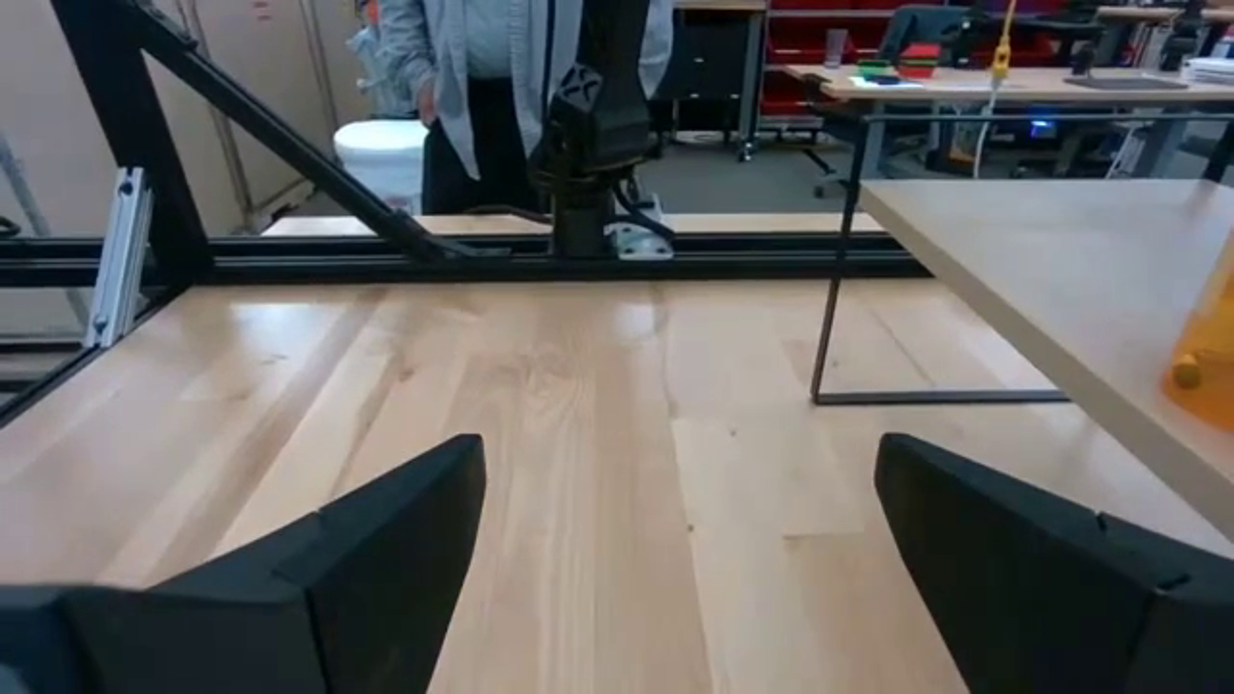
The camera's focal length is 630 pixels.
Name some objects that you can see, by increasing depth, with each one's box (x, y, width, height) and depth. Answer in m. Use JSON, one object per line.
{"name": "white bucket", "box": [334, 120, 94, 94], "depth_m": 2.055}
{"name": "cup", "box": [823, 29, 23, 38], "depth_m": 2.489}
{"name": "black drawer cabinet", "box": [656, 12, 92, 88], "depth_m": 3.575}

